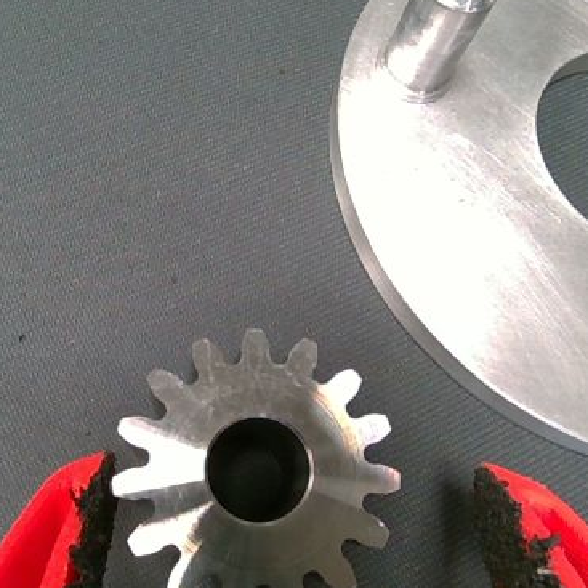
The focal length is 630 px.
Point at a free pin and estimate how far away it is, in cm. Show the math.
Pixel: (439, 18)
Opposite edges: (408, 4), (470, 41)
Size in pixels = sqrt((470 - 408)^2 + (41 - 4)^2) = 72 px
Physical size ≈ 1.4 cm
Distance = focal length * physical size / size in pixels = 630 * 1.4 / 72 = 12.2 cm
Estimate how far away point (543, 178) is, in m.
0.13
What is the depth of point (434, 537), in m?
0.11
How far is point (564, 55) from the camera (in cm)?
13.9
